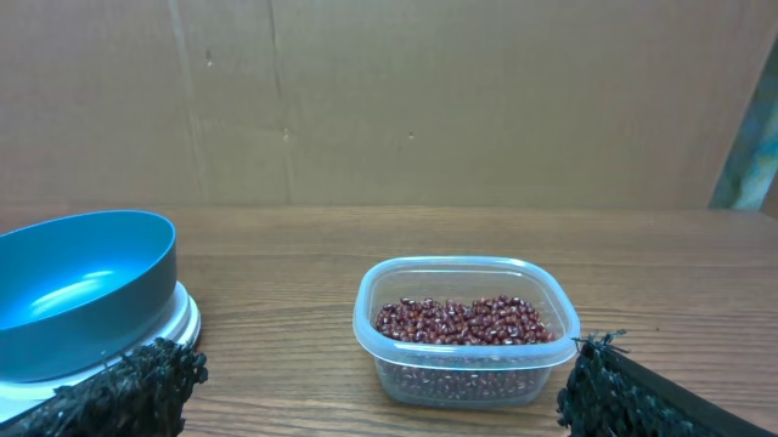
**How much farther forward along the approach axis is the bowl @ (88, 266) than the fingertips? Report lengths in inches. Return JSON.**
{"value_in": 9.6}

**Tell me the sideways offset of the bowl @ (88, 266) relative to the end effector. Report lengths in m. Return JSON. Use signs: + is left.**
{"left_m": 0.284}

